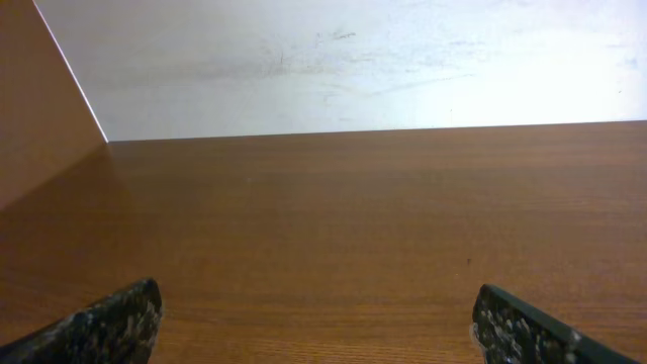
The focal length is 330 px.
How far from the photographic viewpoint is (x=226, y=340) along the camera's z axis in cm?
28.0

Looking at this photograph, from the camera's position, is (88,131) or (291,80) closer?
(291,80)

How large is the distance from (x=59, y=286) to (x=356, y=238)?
0.329 meters

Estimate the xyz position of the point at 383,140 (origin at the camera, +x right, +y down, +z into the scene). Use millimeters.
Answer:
(105, -77, 585)

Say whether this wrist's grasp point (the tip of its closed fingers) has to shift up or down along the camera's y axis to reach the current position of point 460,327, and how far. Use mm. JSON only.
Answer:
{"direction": "down", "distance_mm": 85}

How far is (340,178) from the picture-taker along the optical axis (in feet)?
1.607

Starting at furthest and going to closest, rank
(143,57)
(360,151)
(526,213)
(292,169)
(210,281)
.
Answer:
(143,57)
(360,151)
(292,169)
(526,213)
(210,281)

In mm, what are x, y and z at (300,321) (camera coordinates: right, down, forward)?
(-21, 122, 290)

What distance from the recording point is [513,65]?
0.535 meters

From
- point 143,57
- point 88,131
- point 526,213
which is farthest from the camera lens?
point 88,131

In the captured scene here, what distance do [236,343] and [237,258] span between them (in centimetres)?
10.6

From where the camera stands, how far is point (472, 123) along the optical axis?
0.596 meters

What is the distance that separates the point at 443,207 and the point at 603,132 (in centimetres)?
35.3

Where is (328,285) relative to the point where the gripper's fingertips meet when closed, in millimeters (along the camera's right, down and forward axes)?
(5, 66, 225)

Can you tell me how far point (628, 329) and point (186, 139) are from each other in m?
0.703

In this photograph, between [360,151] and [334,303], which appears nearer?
[334,303]

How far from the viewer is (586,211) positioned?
14.74 inches

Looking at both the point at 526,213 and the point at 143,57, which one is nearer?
the point at 526,213

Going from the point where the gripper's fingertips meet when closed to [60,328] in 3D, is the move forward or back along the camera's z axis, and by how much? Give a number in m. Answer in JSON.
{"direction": "back", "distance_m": 0.031}

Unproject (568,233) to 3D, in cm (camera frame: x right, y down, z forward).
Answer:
(26.2, 5.3, 34.9)

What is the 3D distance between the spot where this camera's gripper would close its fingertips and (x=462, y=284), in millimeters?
255

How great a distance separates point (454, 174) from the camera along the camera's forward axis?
46.8cm

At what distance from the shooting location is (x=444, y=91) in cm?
57.2

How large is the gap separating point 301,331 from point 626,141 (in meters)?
0.569

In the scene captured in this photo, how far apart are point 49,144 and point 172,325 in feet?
1.641

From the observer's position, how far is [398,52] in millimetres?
545

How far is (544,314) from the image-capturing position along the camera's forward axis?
0.074 meters
